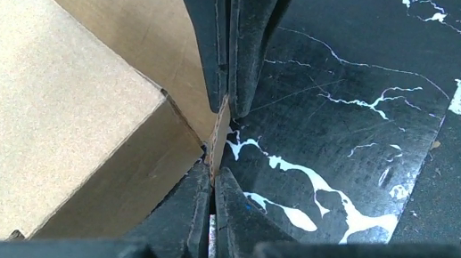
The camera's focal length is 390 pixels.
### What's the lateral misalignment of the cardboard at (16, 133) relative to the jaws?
0.064 m to the left, more or less.

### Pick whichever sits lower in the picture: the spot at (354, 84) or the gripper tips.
The gripper tips are lower in the picture.

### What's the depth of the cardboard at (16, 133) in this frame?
About 0.125 m from the camera.

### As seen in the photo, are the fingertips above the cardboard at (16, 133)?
No.

